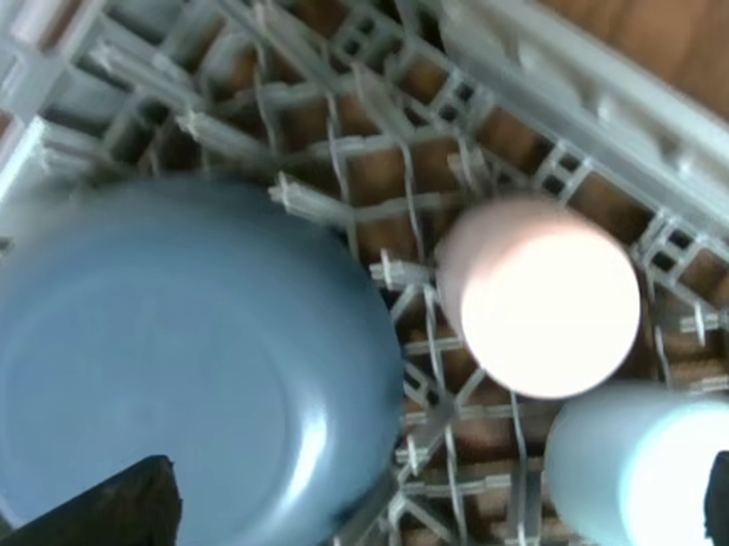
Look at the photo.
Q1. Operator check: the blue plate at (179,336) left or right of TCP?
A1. left

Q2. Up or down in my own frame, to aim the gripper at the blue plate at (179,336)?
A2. down

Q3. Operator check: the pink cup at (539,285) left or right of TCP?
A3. right

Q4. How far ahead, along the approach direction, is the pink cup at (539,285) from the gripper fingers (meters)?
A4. 0.087 m

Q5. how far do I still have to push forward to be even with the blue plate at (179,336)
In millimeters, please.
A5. 116 mm

